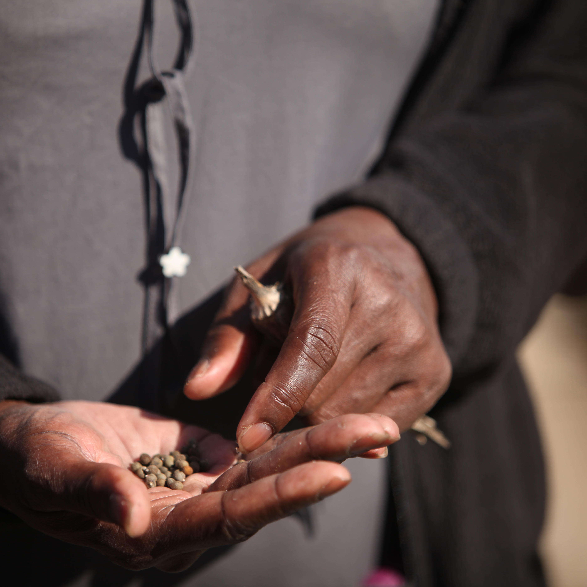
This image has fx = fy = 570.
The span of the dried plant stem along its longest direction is 11.5 cm.
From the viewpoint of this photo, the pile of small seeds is 23.8 cm away.
